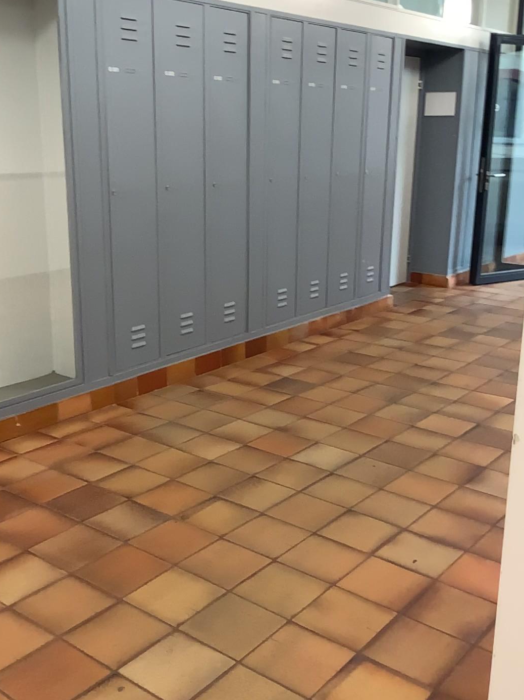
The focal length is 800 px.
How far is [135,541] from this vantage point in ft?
9.83

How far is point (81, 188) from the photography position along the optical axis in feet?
13.3

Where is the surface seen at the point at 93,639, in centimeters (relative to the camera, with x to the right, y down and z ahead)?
(-50, 86, 242)

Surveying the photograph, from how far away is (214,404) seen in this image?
14.5 feet

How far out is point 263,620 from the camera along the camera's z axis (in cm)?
254

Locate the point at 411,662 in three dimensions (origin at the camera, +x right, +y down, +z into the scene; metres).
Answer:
(0.43, 0.90, 2.35)

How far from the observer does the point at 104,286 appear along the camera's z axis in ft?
14.0

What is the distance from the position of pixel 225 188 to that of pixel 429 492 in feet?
7.88

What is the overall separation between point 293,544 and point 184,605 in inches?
21.4

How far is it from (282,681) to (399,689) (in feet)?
1.06

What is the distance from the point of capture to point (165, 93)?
14.6 feet

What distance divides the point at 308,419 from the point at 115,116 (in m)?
1.87

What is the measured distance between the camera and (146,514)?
3.20 metres

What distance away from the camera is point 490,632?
188cm

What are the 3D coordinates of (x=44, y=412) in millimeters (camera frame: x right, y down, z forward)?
(-1130, 321, 4164)

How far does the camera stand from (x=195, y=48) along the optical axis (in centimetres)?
454
